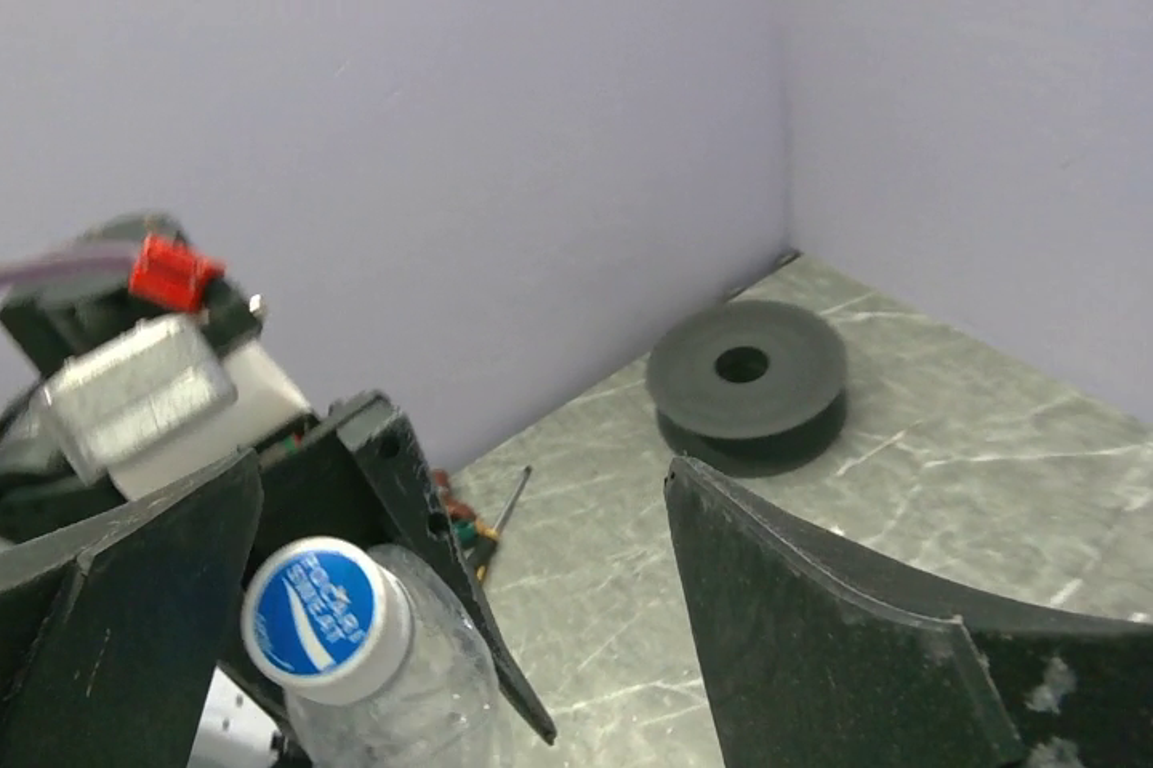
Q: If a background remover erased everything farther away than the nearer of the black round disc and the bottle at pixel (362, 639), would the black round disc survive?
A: no
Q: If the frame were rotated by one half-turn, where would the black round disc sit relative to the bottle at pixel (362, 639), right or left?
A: left
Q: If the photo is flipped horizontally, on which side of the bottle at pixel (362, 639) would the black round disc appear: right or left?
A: left
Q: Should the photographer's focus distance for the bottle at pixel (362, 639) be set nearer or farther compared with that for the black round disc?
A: nearer
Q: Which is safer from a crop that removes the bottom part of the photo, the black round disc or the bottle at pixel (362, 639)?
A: the black round disc
